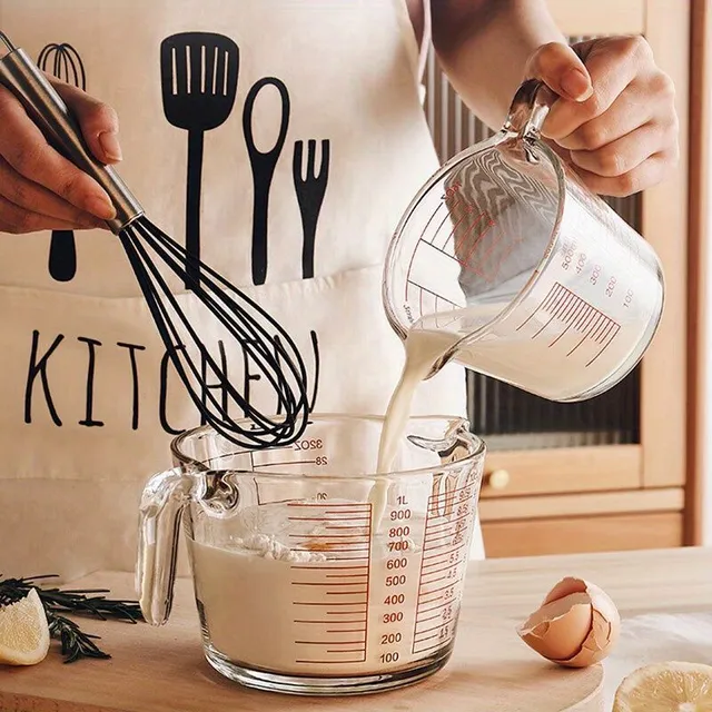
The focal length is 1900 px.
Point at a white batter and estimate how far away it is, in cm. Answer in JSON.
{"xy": [325, 597], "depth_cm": 95.3}
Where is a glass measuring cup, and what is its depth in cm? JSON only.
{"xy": [317, 552], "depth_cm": 95.3}
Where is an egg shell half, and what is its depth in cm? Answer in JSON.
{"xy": [573, 624], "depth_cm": 97.8}
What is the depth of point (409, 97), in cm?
132.0
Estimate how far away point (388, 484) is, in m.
0.940
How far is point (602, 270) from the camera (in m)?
0.999
